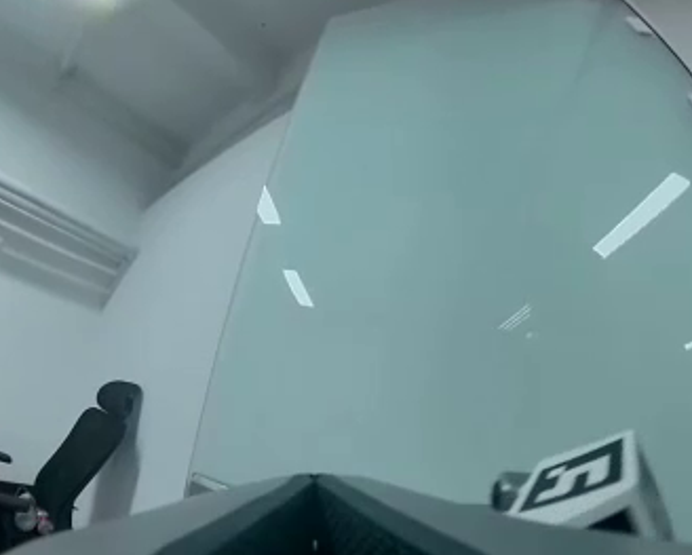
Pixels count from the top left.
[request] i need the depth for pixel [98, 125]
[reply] 203.2 centimeters.
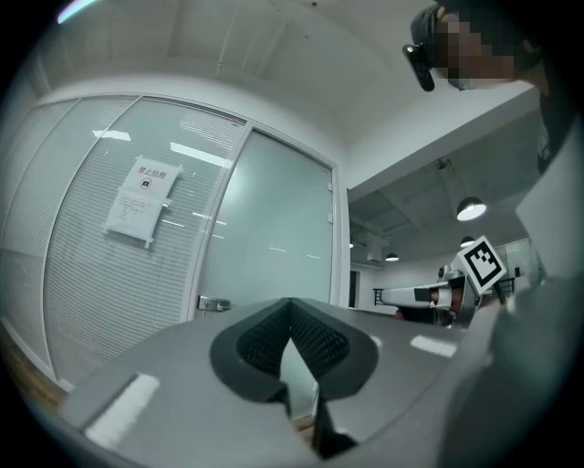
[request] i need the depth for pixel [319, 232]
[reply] 101.6 centimeters.
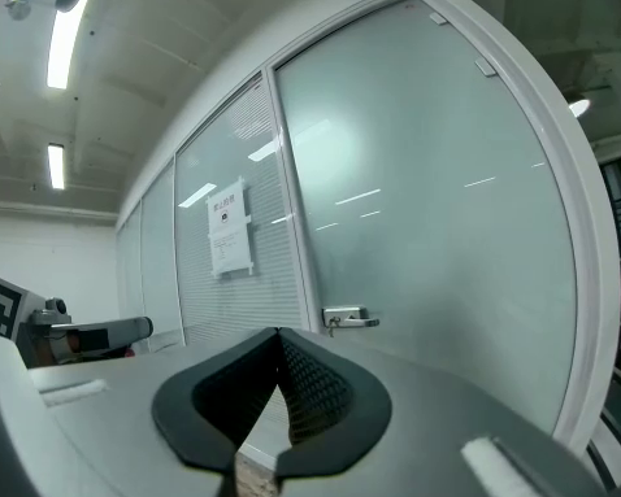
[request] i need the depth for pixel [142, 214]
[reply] 175.2 centimeters.
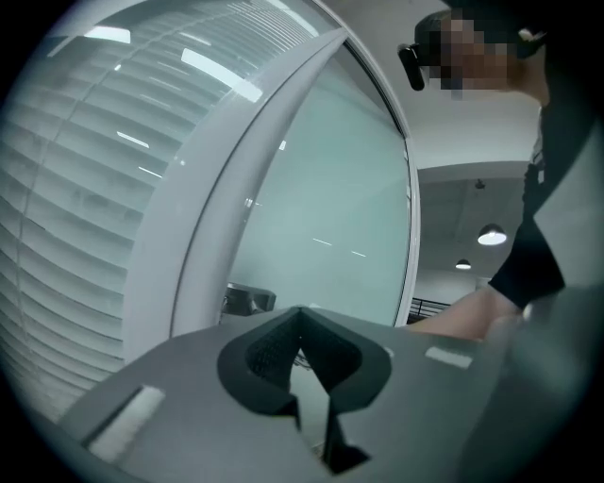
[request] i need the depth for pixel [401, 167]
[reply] 64.7 centimeters.
